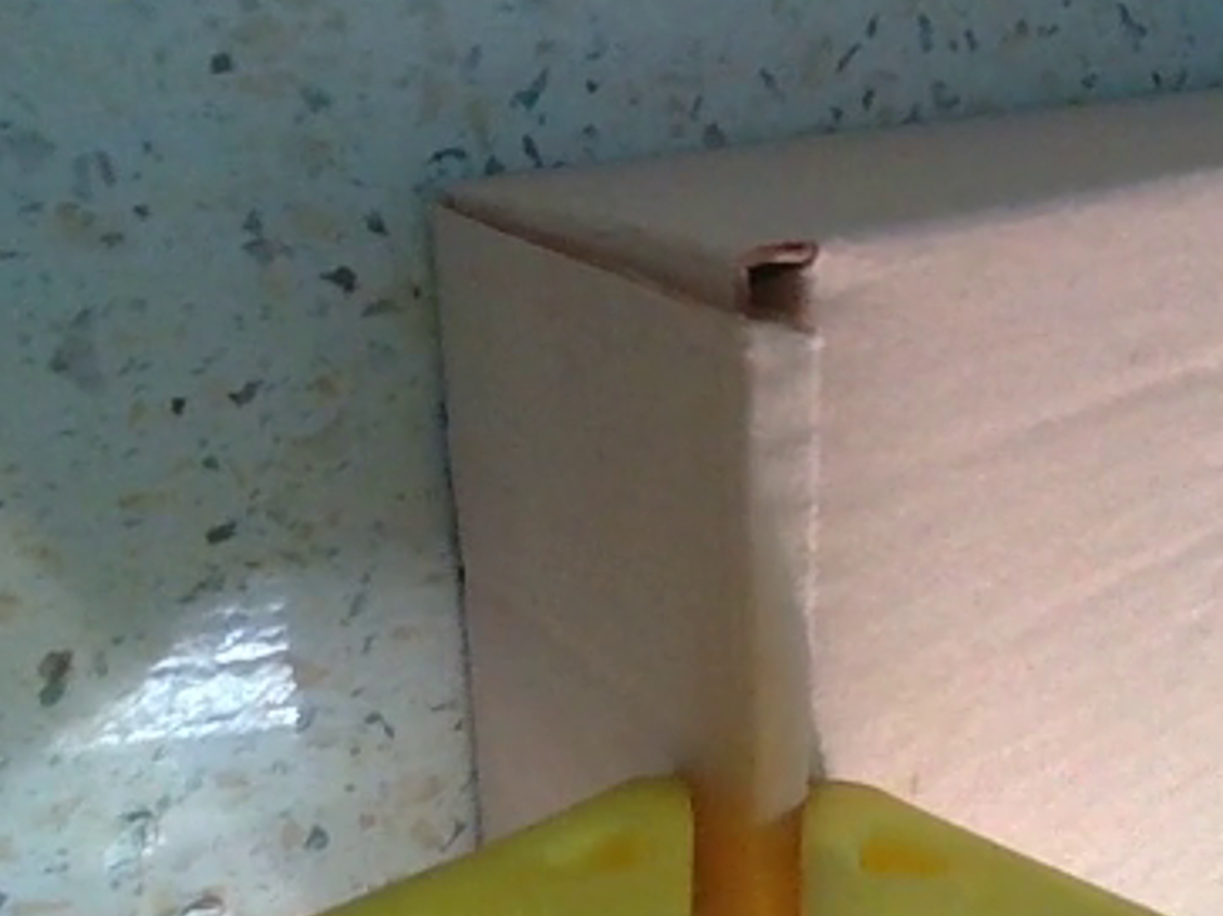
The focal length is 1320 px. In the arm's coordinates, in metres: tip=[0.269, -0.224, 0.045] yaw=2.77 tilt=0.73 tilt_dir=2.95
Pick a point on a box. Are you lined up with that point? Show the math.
Box: at (1113, 483)
Spot straight below the gripper: (571, 721)
Error right in the image ≈ 0.035 m
Error up in the image ≈ 0.020 m
Image right, in the arm's axes = (cos(yaw), sin(yaw)) = (cos(2.77), sin(2.77)) = (-0.932, 0.363)
Image up, in the arm's axes = (-sin(yaw), cos(yaw)) = (-0.363, -0.932)
Move = error right * image right + error up * image up = 0.035 * (-0.932, 0.363) + 0.020 * (-0.363, -0.932) = (-0.040, -0.006) m
Goal = tip + move = (0.269, -0.224) + (-0.040, -0.006) = (0.229, -0.230) m
Length of the move = sqrt((-0.040)^2 + (-0.006)^2) = 0.040 m
Lined up (within 0.02 m)? 0.040 >= 0.02, so no
